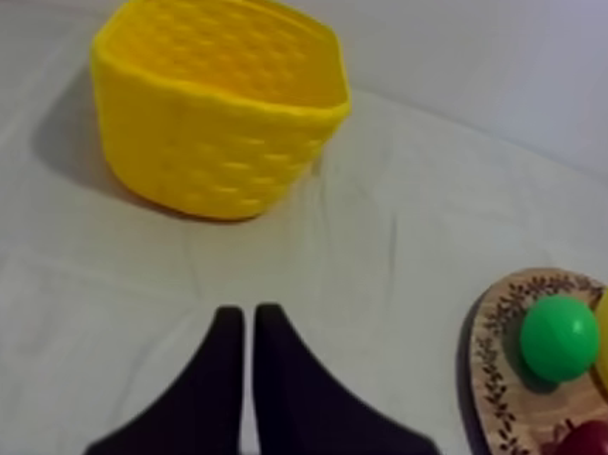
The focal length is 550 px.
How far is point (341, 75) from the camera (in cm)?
43.0
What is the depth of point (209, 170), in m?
0.40
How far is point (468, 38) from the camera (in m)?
0.65
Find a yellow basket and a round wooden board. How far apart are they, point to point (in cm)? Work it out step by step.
Yellow basket: pixel (187, 91), depth ~ 34.8 cm
Round wooden board: pixel (526, 406), depth ~ 35.1 cm
Gap across the image ~ 33.2 cm
Depth gap = 35.1 - 34.8 = 0.3 cm
Straight-line distance = sqrt(gap across the image**2 + depth gap**2) = sqrt(33.2**2 + 0.3**2) = 33.2 cm
